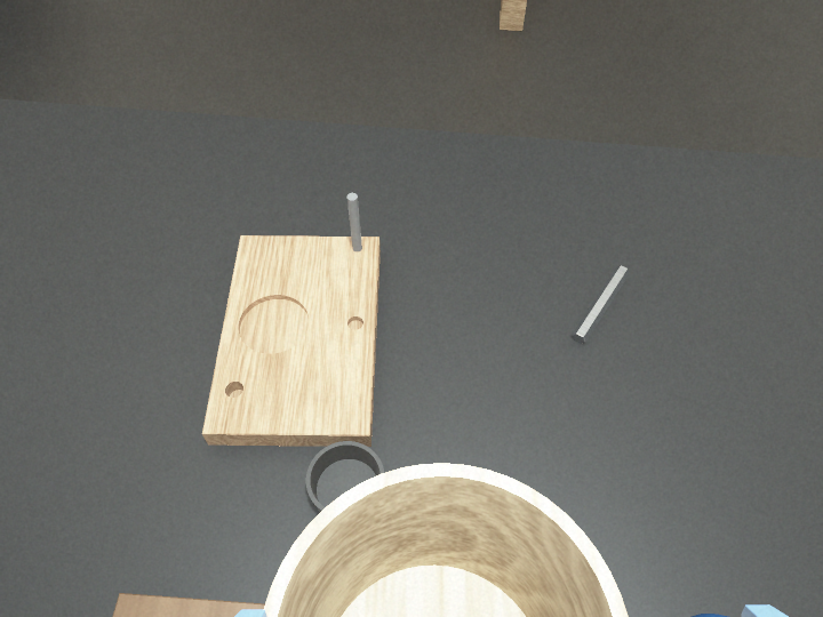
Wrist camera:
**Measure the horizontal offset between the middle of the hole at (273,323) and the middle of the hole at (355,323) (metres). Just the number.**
0.04

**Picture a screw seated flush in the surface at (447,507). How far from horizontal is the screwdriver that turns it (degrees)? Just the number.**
0

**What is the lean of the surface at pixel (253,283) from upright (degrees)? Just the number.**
90

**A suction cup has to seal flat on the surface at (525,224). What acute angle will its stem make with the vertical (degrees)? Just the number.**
0

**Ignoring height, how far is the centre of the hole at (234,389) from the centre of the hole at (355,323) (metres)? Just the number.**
0.07

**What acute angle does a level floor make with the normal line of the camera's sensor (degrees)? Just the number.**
56

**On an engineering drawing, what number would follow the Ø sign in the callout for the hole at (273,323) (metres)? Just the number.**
0.04

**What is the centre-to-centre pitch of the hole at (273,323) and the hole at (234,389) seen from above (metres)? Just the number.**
0.04

